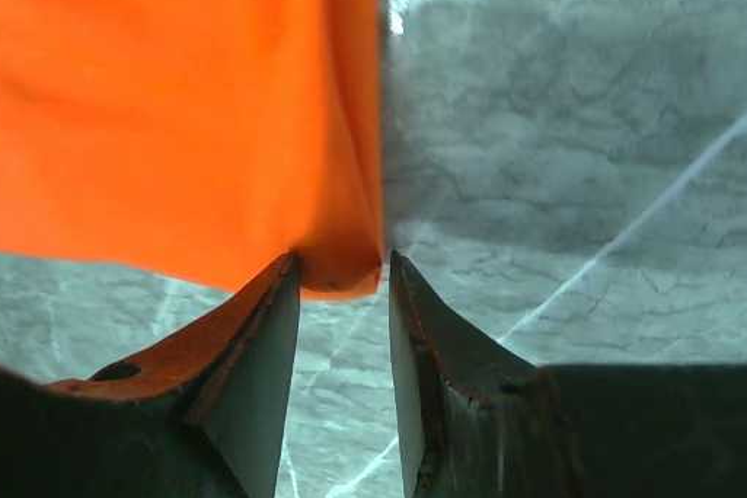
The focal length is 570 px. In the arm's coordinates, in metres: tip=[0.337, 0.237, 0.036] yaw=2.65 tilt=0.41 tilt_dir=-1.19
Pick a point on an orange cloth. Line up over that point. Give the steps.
Orange cloth: at (133, 45)
Going straight down, the gripper lands at: (355, 243)
Error right in the image ≈ -0.058 m
Error up in the image ≈ 0.049 m
Image right, in the arm's axes = (cos(yaw), sin(yaw)) = (cos(2.65), sin(2.65)) = (-0.882, 0.472)
Image up, in the arm's axes = (-sin(yaw), cos(yaw)) = (-0.472, -0.882)
Move = error right · image right + error up · image up = -0.058 · (-0.882, 0.472) + 0.049 · (-0.472, -0.882) = (0.028, -0.071) m
Target = tip + move = (0.337, 0.237) + (0.028, -0.071) = (0.365, 0.166) m
Distance to move = √(0.028² + (-0.071)²) = 0.076 m
Already lined up (within 0.02 m)? 0.076 ≥ 0.02, so no
